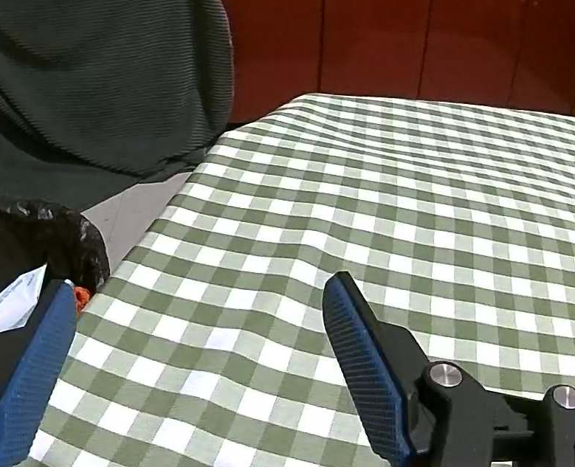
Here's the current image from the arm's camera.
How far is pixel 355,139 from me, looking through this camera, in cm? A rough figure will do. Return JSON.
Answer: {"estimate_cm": 41}
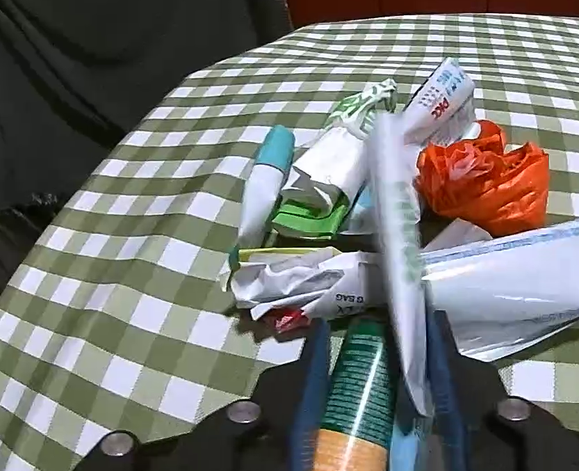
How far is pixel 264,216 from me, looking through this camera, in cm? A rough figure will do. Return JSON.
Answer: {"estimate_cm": 17}
